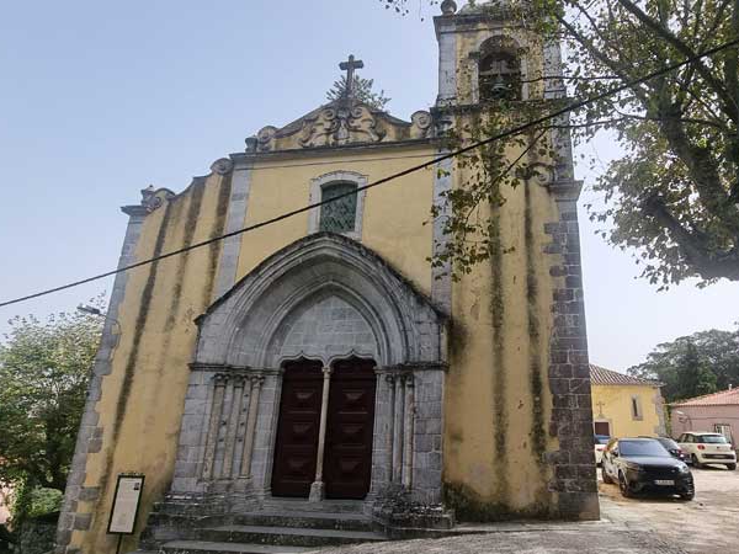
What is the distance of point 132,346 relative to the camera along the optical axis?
912 centimetres

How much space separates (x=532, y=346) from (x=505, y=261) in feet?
4.79

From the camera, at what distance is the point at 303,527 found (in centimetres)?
708

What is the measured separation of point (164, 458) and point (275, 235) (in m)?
4.25

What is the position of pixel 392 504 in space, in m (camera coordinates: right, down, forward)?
(0.31, 3.09, 6.82)

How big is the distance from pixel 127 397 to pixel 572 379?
737 centimetres

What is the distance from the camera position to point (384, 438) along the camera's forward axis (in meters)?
7.66

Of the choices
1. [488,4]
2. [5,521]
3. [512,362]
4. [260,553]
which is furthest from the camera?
[5,521]

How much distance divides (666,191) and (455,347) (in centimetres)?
452

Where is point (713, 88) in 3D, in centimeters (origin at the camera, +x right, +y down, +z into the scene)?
(395, -217, 577)

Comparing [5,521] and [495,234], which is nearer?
[495,234]

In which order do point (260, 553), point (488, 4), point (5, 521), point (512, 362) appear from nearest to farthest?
1. point (260, 553)
2. point (512, 362)
3. point (488, 4)
4. point (5, 521)

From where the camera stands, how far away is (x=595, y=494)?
22.5 ft

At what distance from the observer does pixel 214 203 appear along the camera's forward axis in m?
9.96

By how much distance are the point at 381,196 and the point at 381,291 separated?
197 centimetres

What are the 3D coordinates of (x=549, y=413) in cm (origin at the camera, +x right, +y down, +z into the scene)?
(262, 197, 729)

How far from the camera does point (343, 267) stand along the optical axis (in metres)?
8.71

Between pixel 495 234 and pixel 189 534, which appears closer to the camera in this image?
pixel 189 534

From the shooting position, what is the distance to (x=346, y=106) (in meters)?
10.2

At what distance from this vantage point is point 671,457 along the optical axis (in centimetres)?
1162

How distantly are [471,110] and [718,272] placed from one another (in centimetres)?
527

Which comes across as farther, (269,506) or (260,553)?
(269,506)

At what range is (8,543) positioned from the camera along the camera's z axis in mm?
11267
